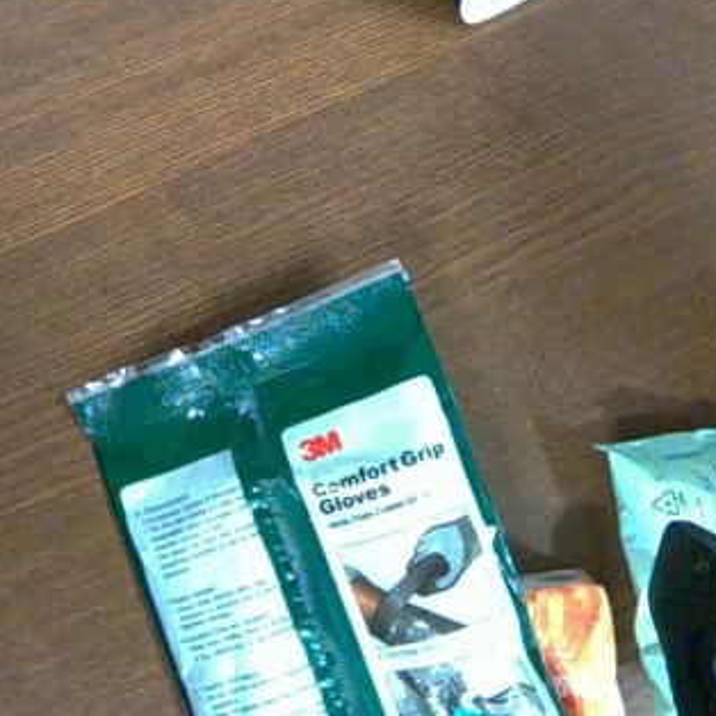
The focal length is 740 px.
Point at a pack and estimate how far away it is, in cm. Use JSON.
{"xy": [302, 502], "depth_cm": 27.3}
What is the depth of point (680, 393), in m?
0.305
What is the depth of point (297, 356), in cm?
28.0
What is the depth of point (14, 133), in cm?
32.0
